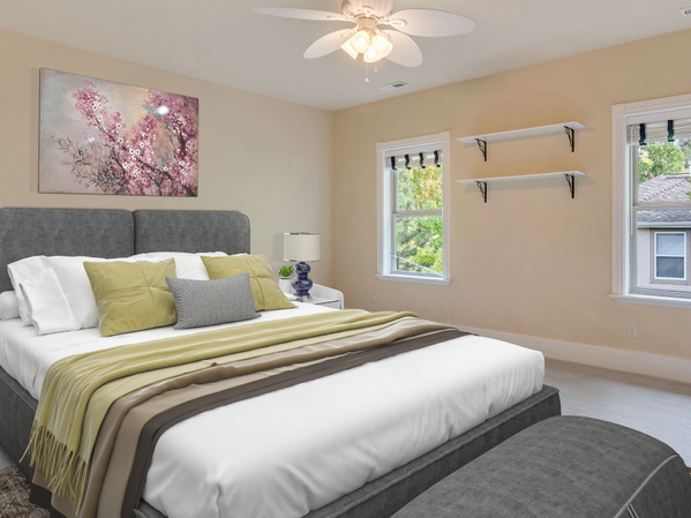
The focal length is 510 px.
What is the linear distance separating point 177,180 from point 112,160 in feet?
1.65

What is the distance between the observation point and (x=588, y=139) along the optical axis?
3.79 m

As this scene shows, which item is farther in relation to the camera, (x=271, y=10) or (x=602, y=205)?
(x=602, y=205)

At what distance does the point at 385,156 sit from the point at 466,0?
2.54 m

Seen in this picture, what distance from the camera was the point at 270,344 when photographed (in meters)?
2.58

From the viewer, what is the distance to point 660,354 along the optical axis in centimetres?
349

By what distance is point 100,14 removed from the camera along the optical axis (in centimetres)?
349

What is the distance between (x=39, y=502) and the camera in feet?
7.53

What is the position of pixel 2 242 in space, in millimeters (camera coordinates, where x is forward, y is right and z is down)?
(3840, -2210, -121)

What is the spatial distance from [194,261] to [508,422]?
2.52m

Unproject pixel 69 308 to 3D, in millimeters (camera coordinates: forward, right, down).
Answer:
(3331, -1560, 278)

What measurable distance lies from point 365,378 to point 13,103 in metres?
3.36

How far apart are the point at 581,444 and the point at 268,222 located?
4.10m

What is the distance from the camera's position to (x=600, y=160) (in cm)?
372

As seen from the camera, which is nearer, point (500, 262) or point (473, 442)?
point (473, 442)

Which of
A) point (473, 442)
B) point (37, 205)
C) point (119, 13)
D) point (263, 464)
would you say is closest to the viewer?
point (263, 464)

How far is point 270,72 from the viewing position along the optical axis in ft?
14.8

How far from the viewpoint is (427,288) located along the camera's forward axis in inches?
204

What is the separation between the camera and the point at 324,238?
595 centimetres

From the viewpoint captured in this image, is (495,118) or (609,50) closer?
(609,50)

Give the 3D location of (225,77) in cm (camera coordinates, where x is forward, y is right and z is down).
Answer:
(472, -102, -161)

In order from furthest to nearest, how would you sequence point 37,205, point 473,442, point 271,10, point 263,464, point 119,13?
point 37,205 > point 119,13 > point 271,10 > point 473,442 > point 263,464

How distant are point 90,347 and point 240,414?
4.41ft
